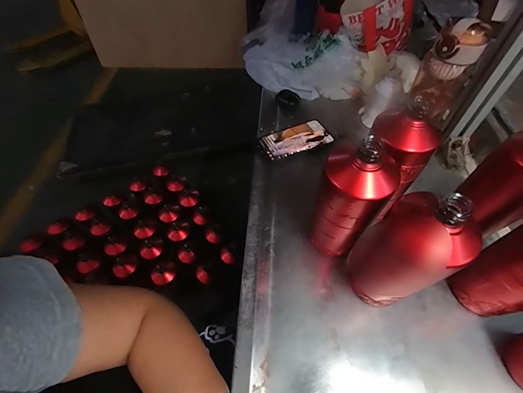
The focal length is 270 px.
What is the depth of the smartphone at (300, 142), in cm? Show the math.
Edge pixels: (263, 151), (327, 130)
True size across the line of sight: about 14.5 cm
Size in the image = sqrt((327 - 263)^2 + (151 - 130)^2) = 67 px
Depth = focal length * true size / size in the image = 270 * 14.5 / 67 = 58.4 cm
